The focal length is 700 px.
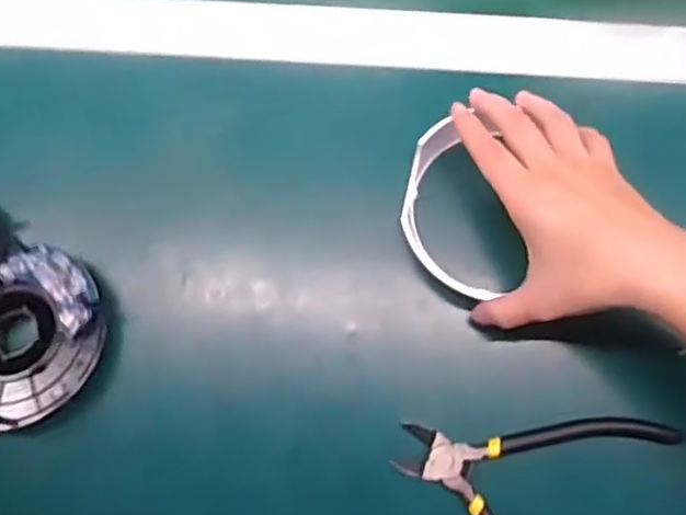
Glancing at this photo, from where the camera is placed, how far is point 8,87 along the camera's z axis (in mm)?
467

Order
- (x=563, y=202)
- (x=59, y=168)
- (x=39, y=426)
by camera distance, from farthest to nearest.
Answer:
(x=59, y=168)
(x=39, y=426)
(x=563, y=202)

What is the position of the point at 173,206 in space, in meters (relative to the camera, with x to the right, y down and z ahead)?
(-0.108, -0.033, 0.447)

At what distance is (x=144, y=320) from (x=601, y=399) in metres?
0.28

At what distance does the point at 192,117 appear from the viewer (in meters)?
0.45

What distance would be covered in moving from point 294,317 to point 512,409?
0.467ft

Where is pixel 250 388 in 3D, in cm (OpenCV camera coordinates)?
(-5.5, 7.7, 42.9)

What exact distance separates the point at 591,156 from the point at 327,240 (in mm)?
167

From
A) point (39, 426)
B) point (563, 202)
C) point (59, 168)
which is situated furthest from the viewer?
point (59, 168)

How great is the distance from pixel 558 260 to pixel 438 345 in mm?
111

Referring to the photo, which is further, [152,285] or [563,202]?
[152,285]

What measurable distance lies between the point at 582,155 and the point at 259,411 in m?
0.24

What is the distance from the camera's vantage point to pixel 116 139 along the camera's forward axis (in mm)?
458

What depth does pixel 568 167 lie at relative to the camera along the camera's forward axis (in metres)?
0.37

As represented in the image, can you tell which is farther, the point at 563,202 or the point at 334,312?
the point at 334,312

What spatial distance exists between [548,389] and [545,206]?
12.9 centimetres

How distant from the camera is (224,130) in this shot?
45.2cm

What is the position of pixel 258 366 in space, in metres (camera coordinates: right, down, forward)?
(-0.051, 0.065, 0.431)

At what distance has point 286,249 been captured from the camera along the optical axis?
1.441ft

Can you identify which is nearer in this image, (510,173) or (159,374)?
(510,173)

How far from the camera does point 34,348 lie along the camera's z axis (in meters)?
0.41

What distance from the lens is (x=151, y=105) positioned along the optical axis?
45.6 cm

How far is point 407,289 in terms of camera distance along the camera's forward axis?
43.8 centimetres
